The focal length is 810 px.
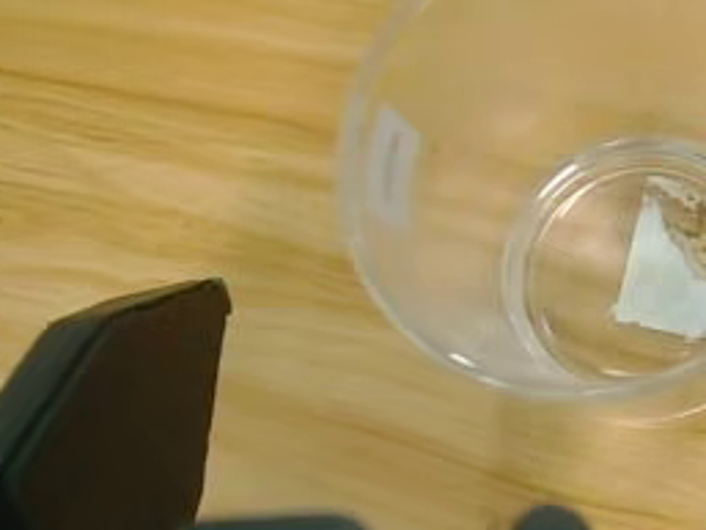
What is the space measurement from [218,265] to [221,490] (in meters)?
0.06

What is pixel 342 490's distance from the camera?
7.96 inches

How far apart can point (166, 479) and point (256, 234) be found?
13.0 cm

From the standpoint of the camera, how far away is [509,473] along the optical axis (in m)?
0.18

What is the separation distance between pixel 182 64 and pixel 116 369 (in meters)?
0.17

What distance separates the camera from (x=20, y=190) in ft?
0.88

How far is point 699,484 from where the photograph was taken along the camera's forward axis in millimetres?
164

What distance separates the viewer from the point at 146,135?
254mm

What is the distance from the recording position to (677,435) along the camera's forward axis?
16.9cm

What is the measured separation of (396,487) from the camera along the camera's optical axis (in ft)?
0.64

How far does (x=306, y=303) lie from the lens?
0.22 meters

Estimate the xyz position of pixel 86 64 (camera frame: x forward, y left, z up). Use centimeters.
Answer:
(27.0, 7.5, 5.8)

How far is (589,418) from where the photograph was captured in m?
0.18

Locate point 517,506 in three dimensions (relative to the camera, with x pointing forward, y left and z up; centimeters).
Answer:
(18.2, -3.7, -5.6)

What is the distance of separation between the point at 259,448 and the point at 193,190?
74 millimetres

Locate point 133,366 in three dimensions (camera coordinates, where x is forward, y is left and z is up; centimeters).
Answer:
(10.1, 2.5, -1.2)
